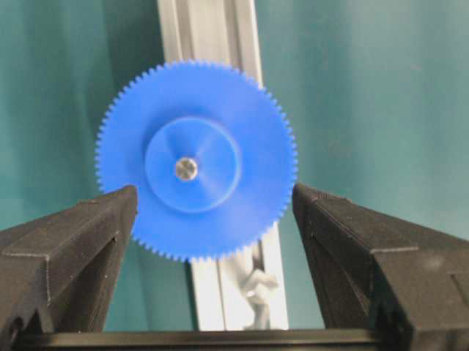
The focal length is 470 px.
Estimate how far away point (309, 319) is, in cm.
31.4
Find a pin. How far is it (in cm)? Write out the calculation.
Position in the image: (185, 168)
Opposite edges: (186, 157), (186, 180)
Size in pixels = 180 - 157 = 23 px
Real size ~ 1.2 cm
Depth = focal length * real size / size in pixels = 470 * 1.2 / 23 = 24.5 cm
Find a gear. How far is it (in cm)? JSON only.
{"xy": [197, 161], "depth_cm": 25.4}
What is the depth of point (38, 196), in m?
0.320
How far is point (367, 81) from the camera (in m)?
0.293
